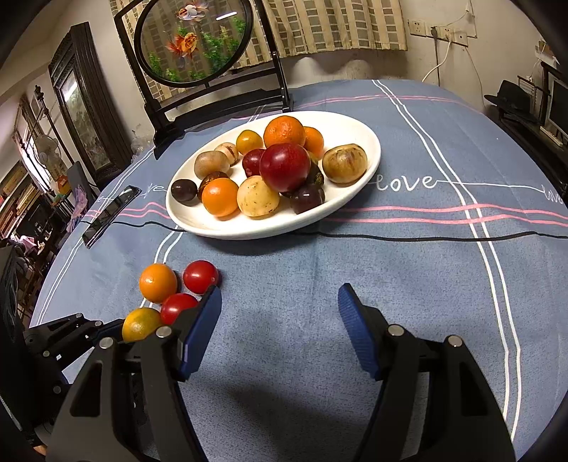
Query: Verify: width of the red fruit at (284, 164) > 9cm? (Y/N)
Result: N.
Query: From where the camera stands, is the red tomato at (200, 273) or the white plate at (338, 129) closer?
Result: The red tomato is in front.
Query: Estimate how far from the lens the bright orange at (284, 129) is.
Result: Close to 19.8cm.
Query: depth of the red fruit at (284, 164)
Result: It's 15.8cm away.
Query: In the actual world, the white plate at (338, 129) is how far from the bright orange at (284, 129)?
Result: roughly 10.6cm
